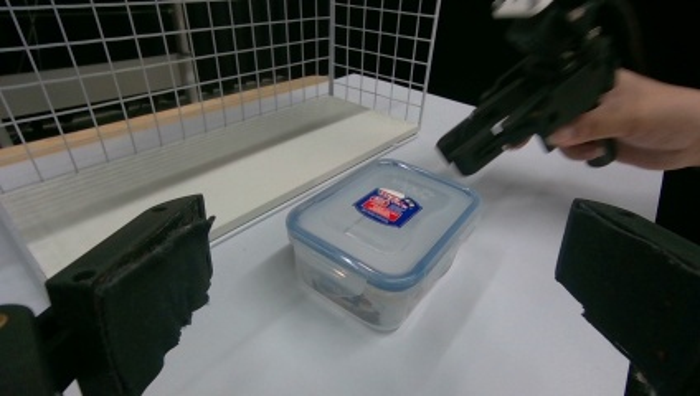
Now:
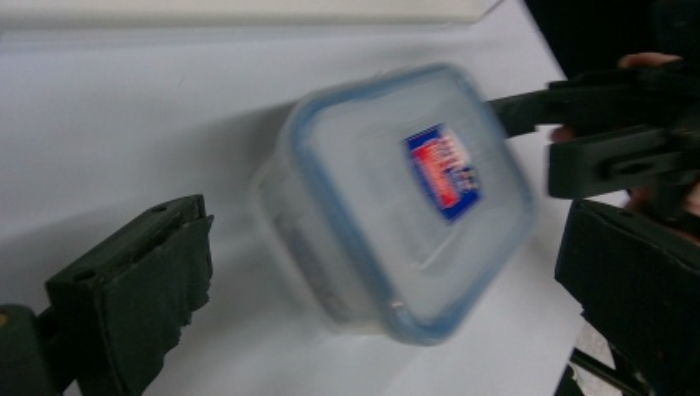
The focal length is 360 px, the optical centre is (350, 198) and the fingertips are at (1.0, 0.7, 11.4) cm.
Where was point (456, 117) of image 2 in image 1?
[387, 181]
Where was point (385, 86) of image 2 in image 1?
[336, 187]
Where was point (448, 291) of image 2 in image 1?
[415, 257]
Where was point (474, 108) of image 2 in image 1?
[400, 171]
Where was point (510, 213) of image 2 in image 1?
[457, 206]
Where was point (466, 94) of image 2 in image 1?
[392, 168]
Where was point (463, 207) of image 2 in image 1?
[407, 216]
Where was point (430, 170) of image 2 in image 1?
[375, 210]
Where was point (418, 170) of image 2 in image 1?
[366, 213]
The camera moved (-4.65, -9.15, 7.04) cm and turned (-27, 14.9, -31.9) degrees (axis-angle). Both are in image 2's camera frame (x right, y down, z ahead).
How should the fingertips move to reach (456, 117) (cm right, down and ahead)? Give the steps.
Same point in image 1: (387, 181)
Lens distortion: small
With the camera's turn undone = (387, 181) rotated by (27, -14.9, 31.9) degrees = (350, 1)
Parallax in y = 1 - 117 = -116 px
Pixels from centre = 1 - 198 = -197 px
Depth = (focal length × move down - pixels from centre × move ahead) / parallax = (360 × (-9.15) - (-197) × 7.04) / (-116) = (-3294 - (-1386.88)) / (-116) = -1907.12 / (-116) = 16.4 cm
Right of the camera = (x - centre x) × depth / focal length = (456 - 350) × 16.4 / 360 = 4.8 cm
Down from the camera = (y - centre y) × depth / focal length = (117 - 198) × 16.4 / 360 = -3.7 cm
Offset = (right, down, depth) - fingertips = (4.8, -3.7, 16.4) - (1.0, 0.7, 11.4) = (3.8, -4.4, 5.0) cm
Between the fingers? no
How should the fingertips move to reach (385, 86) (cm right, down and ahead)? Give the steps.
Same point in image 1: (336, 187)
Lens distortion: small
With the camera's turn undone = (336, 187) rotated by (27, -14.9, 31.9) degrees = (296, -32)
Parallax in y = -32 - 86 = -118 px
Pixels from centre = -32 - 198 = -230 px
Depth = (focal length × move down - pixels from centre × move ahead) / parallax = (360 × (-9.15) - (-230) × 7.04) / (-118) = (-3294 - (-1619.2)) / (-118) = -1674.8 / (-118) = 14.2 cm
Right of the camera = (x - centre x) × depth / focal length = (385 - 350) × 14.2 / 360 = 1.4 cm
Down from the camera = (y - centre y) × depth / focal length = (86 - 198) × 14.2 / 360 = -4.4 cm
Offset = (right, down, depth) - fingertips = (1.4, -4.4, 14.2) - (1.0, 0.7, 11.4) = (0.4, -5.1, 2.8) cm
Between the fingers? no
